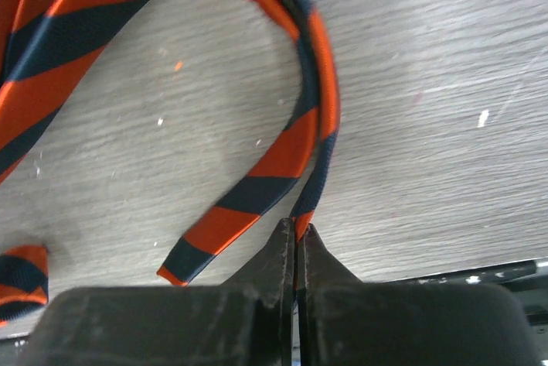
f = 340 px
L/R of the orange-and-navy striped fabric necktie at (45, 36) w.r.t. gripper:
left
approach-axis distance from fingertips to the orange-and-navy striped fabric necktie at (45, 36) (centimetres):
5
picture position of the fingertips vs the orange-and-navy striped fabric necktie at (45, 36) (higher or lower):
lower
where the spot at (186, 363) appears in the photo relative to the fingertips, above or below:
below
